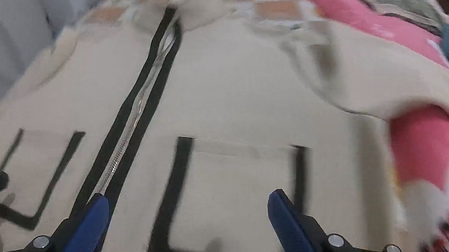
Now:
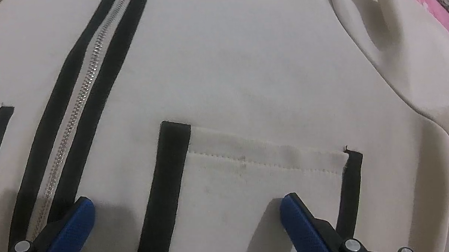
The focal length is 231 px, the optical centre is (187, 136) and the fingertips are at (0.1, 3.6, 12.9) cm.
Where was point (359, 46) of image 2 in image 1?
[309, 81]
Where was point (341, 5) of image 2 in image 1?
[299, 57]
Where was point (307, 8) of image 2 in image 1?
[272, 65]
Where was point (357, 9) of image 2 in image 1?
[311, 57]
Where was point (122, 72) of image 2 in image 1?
[154, 115]
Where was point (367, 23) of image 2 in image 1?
[318, 65]
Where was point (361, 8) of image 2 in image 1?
[316, 55]
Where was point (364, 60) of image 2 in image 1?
[312, 90]
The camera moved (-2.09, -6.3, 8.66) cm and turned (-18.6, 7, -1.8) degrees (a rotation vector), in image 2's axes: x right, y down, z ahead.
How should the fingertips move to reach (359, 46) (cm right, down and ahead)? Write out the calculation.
In image 1: (309, 81)
Lens distortion: too large to triangulate
Estimated depth ≈ 14.1 cm
Right of the camera ≈ 14.4 cm
Down from the camera ≈ -7.5 cm
Offset = (right, down, depth) − fingertips = (14.4, -7.5, 14.1) − (0.1, 3.6, 12.9) = (14.3, -11.1, 1.2) cm
Is that point where the fingertips would close? no
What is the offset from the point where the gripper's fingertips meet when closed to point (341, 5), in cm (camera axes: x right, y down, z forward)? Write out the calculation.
In image 1: (299, 57)
Lens distortion: too large to triangulate
Estimated depth ≈ 15.8 cm
Right of the camera ≈ 14.9 cm
Down from the camera ≈ -12.7 cm
Offset = (right, down, depth) − fingertips = (14.9, -12.7, 15.8) − (0.1, 3.6, 12.9) = (14.8, -16.3, 2.9) cm
Is that point where the fingertips would close? no
